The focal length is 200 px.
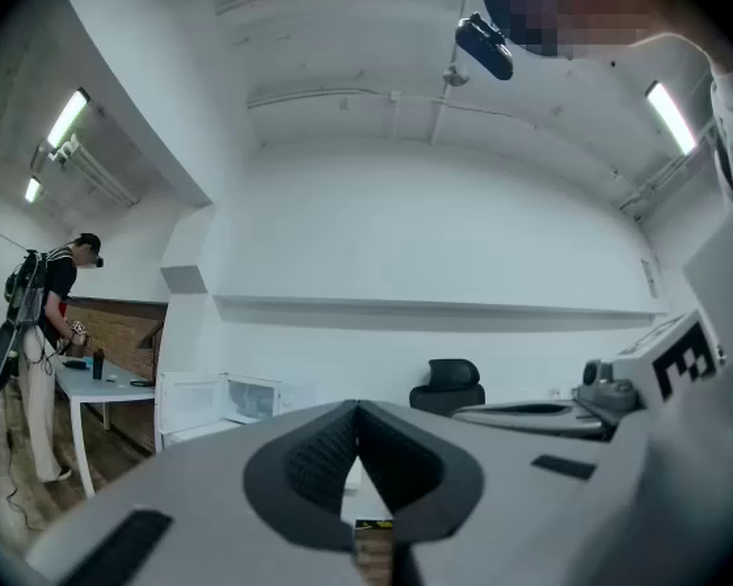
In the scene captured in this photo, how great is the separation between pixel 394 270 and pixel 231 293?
102.9cm

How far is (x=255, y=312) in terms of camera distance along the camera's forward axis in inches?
48.34

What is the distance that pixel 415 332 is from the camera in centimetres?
119.5

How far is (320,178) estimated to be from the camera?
1.425m

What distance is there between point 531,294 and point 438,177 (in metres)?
1.127

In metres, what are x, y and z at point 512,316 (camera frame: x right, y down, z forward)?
(1.038, 0.157, 1.228)

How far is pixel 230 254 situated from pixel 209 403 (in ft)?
3.137

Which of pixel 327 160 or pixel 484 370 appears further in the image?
pixel 327 160

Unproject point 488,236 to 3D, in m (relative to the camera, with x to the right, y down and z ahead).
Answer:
(0.863, -0.407, 1.263)

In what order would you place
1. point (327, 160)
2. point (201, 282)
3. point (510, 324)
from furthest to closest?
point (327, 160)
point (510, 324)
point (201, 282)

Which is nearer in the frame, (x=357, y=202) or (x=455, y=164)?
(x=357, y=202)

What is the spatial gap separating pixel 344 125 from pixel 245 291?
5.571 ft

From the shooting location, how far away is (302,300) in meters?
1.178

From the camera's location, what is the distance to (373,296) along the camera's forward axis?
1103mm

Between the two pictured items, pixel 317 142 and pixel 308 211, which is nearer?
pixel 308 211

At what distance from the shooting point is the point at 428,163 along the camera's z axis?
1510 millimetres

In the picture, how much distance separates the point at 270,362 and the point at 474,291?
1334mm

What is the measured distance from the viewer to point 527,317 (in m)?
1.224

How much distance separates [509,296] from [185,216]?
2355 mm

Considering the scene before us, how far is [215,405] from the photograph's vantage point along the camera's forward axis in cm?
73.7

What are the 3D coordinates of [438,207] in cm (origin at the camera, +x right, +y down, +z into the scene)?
(52.0, -61.8, 133.4)

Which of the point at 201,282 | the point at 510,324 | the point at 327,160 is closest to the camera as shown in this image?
the point at 201,282

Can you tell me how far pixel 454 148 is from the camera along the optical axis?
1609 millimetres
